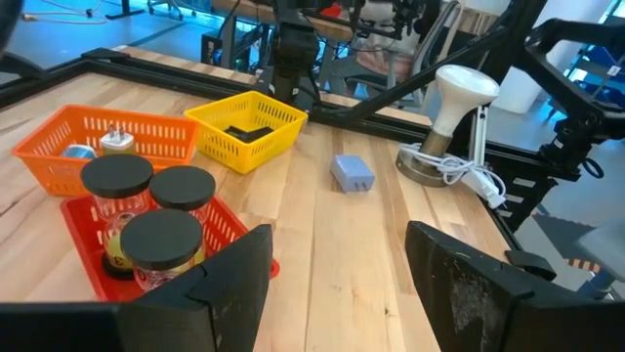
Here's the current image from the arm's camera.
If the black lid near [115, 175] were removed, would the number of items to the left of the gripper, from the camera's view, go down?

Yes

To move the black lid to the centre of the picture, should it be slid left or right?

Right

